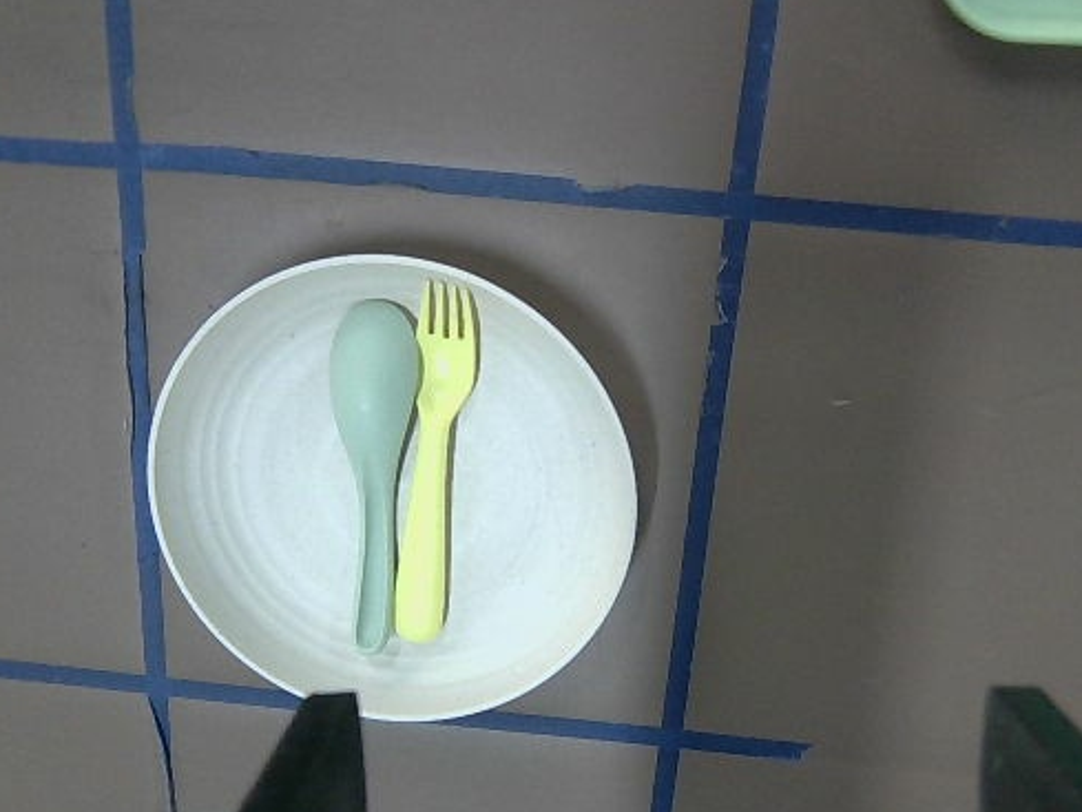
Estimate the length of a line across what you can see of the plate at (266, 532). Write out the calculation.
Physical span ≈ 19.9 cm
Opposite edges: (156, 410), (630, 564)
Span in pixels = √((630 − 156)² + (564 − 410)²) = 498 px
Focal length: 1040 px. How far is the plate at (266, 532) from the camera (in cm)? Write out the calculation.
Distance from the camera = focal length × physical span / span in pixels = 1040 × 19.9 / 498 = 41.6 cm
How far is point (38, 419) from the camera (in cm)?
44.6
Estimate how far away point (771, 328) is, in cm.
41.5
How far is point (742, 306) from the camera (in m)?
0.413
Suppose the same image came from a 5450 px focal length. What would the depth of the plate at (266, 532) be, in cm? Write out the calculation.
Distance from the camera = focal length × physical span / span in pixels = 5450 × 19.9 / 498 = 217.8 cm
